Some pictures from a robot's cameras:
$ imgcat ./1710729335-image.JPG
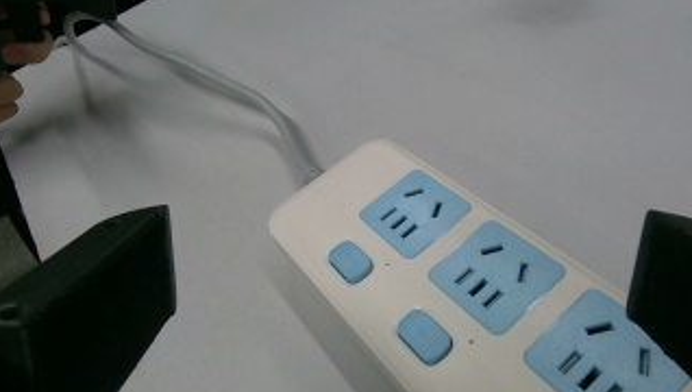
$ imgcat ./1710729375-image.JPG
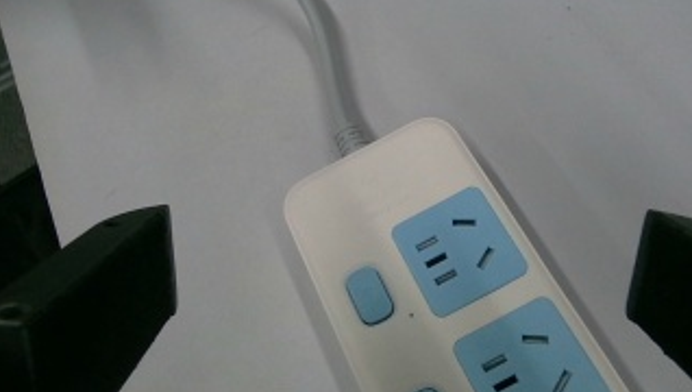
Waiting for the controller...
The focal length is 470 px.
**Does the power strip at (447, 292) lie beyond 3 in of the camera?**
Yes.

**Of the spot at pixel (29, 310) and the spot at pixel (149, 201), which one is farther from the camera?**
My answer is the spot at pixel (149, 201).

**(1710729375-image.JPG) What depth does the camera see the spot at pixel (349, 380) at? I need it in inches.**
Depth: 7.0 in.

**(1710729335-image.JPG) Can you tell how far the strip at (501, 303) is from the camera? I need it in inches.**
Roughly 6.1 in.

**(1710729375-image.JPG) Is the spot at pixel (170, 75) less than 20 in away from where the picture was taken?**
Yes.

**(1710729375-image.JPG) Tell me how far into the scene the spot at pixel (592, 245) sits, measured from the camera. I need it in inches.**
It's 6.9 in away.

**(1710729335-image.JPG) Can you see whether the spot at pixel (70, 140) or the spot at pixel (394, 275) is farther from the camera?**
the spot at pixel (70, 140)

